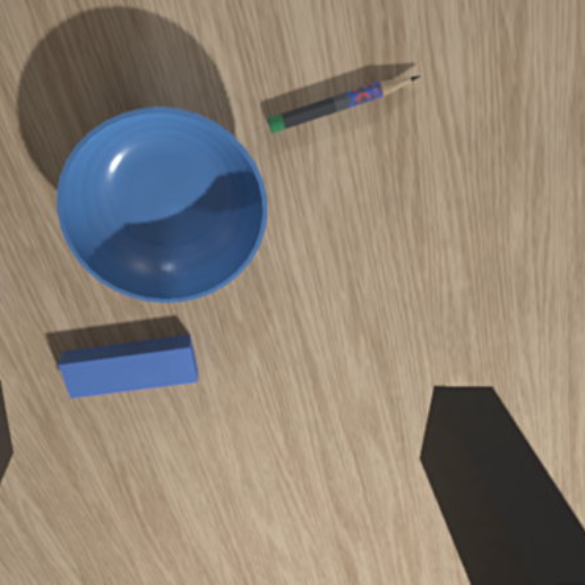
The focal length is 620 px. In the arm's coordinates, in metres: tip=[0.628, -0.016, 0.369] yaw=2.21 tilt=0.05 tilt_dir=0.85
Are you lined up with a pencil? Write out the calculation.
Pencil: pixel (336, 104)
Going straight down, the gripper lands at: (214, 97)
Gap right in the image ~ 0.072 m
Gap up in the image ~ -0.002 m
Image right, in the arm's axes = (cos(yaw), sin(yaw)) = (cos(2.21), sin(2.21)) = (-0.597, 0.803)
Image up, in the arm's axes = (-sin(yaw), cos(yaw)) = (-0.803, -0.597)
Move = gap right * image right + gap up * image up = 0.072 * (-0.597, 0.803) + (-0.002) * (-0.803, -0.597) = (-0.041, 0.059) m
Goal = tip + move = (0.628, -0.016) + (-0.041, 0.059) = (0.587, 0.043) m
Length of the move = sqrt((-0.041)**2 + 0.059**2) = 0.072 m
Lined up (within 0.02 m)? 0.072 >= 0.02, so no
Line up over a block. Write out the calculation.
Block: pixel (129, 366)
Going straight down, the gripper lands at: (214, 97)
Gap right in the image ~ -0.061 m
Gap up in the image ~ -0.191 m
Image right, in the arm's axes = (cos(yaw), sin(yaw)) = (cos(2.21), sin(2.21)) = (-0.597, 0.803)
Image up, in the arm's axes = (-sin(yaw), cos(yaw)) = (-0.803, -0.597)
Move = gap right * image right + gap up * image up = -0.061 * (-0.597, 0.803) + (-0.191) * (-0.803, -0.597) = (0.190, 0.065) m
Goal = tip + move = (0.628, -0.016) + (0.190, 0.065) = (0.818, 0.049) m
Length of the move = sqrt(0.190**2 + 0.065**2) = 0.201 m
Lined up before the move (within 0.02 m)? 0.201 >= 0.02, so no
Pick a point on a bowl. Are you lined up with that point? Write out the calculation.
Bowl: pixel (162, 204)
Going straight down, the gripper lands at: (214, 97)
Gap right in the image ~ -0.034 m
Gap up in the image ~ -0.069 m
Image right, in the arm's axes = (cos(yaw), sin(yaw)) = (cos(2.21), sin(2.21)) = (-0.597, 0.803)
Image up, in the arm's axes = (-sin(yaw), cos(yaw)) = (-0.803, -0.597)
Move = gap right * image right + gap up * image up = -0.034 * (-0.597, 0.803) + (-0.069) * (-0.803, -0.597) = (0.076, 0.014) m
Goal = tip + move = (0.628, -0.016) + (0.076, 0.014) = (0.704, -0.002) m
Length of the move = sqrt(0.076**2 + 0.014**2) = 0.077 m
Lined up (within 0.02 m)? 0.077 >= 0.02, so no
